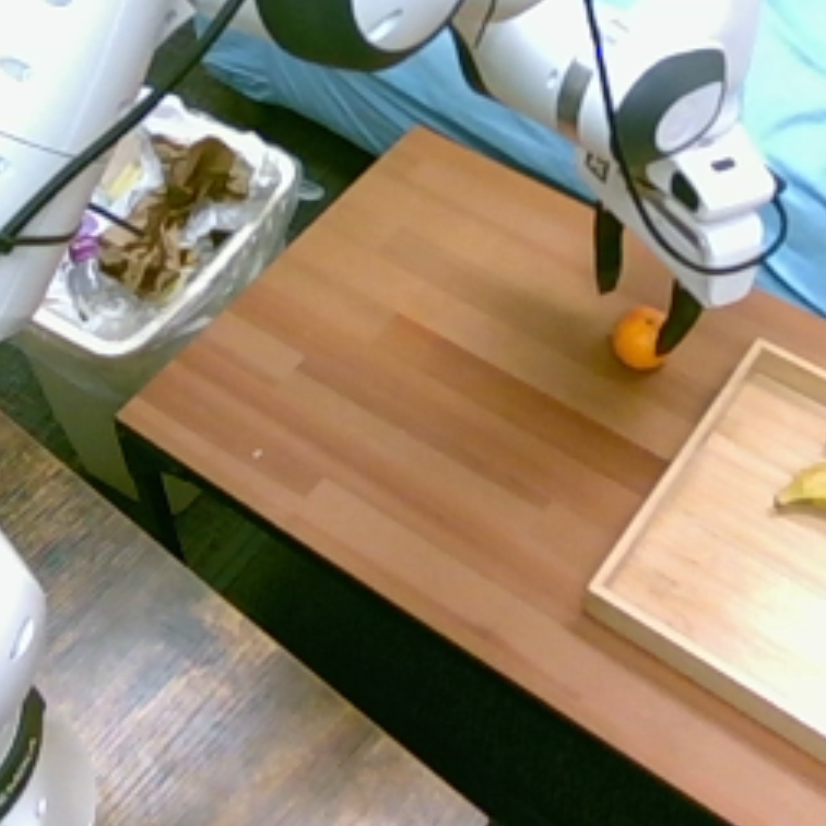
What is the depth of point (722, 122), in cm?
96.6
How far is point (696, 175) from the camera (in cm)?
96.0
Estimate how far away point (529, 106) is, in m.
0.917
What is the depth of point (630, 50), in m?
0.871
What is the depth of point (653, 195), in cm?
103.7
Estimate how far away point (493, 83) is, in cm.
92.9
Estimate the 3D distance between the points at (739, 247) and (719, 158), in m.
0.067
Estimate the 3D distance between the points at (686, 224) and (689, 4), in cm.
19.1
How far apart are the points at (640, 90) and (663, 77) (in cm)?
1.8
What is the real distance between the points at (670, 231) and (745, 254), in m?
0.067
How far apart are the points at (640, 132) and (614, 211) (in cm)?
24.6
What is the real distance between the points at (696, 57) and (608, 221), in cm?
26.7
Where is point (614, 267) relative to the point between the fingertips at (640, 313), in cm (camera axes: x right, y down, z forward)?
-2.0, -3.9, 1.3
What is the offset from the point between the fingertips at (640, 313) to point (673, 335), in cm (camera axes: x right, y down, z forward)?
1.8, 1.6, -4.8
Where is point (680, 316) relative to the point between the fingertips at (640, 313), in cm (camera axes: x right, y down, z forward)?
1.9, -0.2, -6.9
